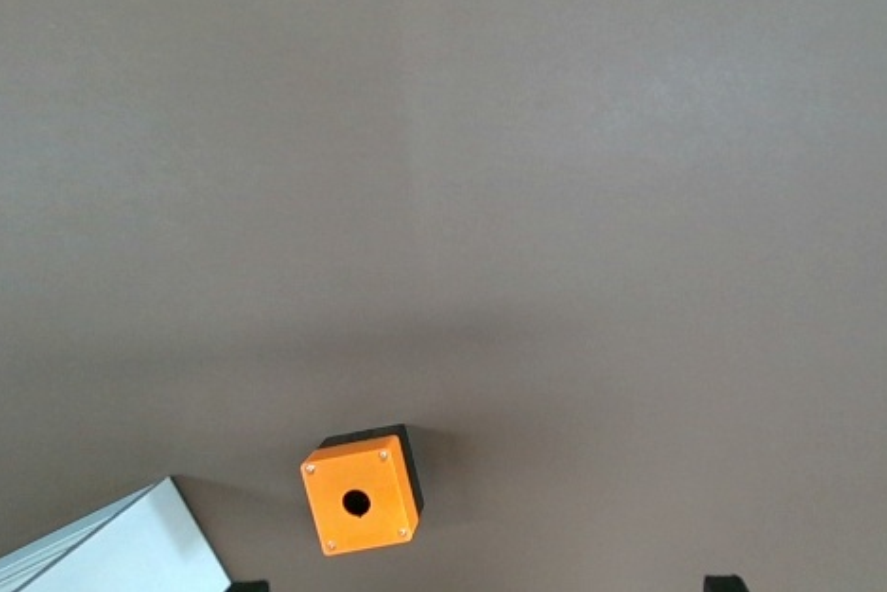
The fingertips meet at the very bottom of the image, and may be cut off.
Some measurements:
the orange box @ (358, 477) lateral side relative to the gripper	Left.
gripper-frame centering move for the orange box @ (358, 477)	4.8 inches to the left; 4.0 inches down.
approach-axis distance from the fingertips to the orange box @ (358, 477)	15.1 inches.
